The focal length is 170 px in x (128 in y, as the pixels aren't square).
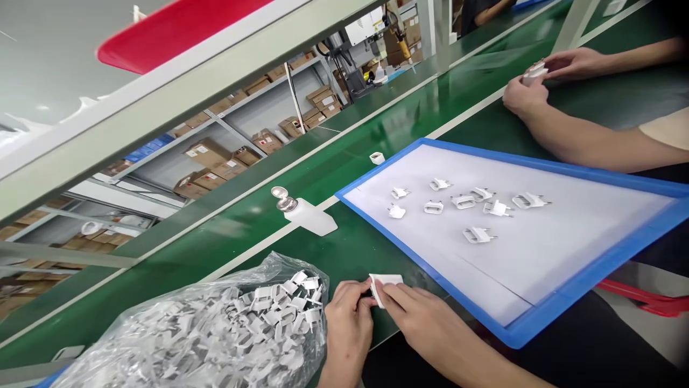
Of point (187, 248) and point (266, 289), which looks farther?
point (187, 248)

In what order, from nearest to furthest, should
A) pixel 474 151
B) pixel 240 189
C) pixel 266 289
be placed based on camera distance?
pixel 266 289, pixel 474 151, pixel 240 189

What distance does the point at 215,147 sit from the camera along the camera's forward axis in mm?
2701

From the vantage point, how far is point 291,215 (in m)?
0.353

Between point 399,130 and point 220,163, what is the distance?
2.894 m

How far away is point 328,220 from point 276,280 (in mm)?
216

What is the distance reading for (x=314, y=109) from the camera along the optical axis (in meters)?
3.018

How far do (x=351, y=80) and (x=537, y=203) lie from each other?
147.7 centimetres

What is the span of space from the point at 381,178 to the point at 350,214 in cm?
16.4

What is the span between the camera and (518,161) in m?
0.357

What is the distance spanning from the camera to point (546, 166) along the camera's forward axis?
324mm

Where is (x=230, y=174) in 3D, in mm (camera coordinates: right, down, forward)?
(-1921, -428, 2912)

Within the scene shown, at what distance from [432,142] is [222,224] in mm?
940

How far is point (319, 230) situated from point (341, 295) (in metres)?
0.192

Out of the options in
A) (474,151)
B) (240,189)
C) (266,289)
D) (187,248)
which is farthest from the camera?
(240,189)

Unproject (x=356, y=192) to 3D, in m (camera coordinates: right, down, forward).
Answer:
(0.043, -0.002, 0.486)

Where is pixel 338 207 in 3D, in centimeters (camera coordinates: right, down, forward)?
(-1.0, 5.6, 49.8)

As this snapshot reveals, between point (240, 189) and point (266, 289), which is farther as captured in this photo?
point (240, 189)

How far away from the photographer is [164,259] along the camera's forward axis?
2.258 ft

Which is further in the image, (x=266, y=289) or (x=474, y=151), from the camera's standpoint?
(x=474, y=151)

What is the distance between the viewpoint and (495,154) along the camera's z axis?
1.282 ft

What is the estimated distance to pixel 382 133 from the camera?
5.271 ft

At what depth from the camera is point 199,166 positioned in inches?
117.58
